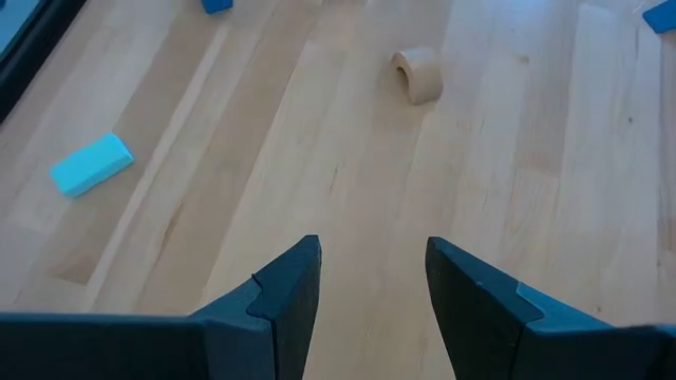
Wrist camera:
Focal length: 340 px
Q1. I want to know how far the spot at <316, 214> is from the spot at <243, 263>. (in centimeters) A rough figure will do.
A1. 8cm

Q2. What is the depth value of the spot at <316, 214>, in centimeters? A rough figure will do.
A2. 31cm

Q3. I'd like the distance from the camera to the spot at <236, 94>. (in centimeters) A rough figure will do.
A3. 34cm

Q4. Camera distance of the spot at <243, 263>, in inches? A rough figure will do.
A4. 11in

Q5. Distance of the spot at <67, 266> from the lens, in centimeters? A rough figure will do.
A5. 28cm

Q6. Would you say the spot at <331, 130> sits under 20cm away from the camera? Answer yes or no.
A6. no

